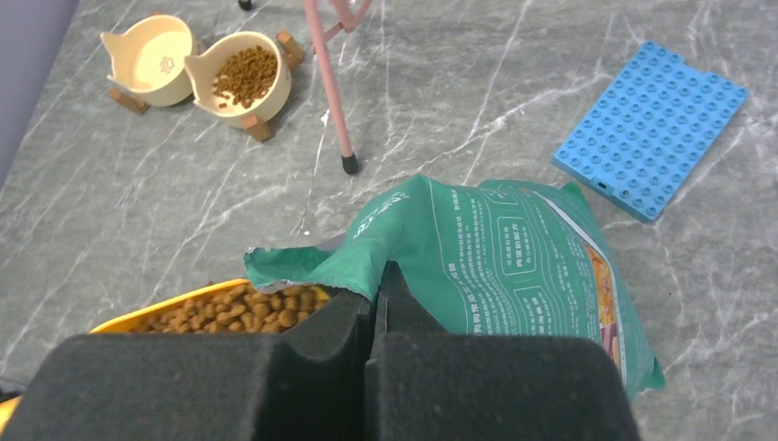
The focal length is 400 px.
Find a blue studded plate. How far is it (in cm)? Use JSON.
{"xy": [639, 142], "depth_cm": 45.2}
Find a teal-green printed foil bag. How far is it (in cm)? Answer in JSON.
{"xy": [495, 247], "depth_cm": 21.1}
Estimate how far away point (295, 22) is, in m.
0.60
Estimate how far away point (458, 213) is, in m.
0.20
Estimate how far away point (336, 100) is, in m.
0.45
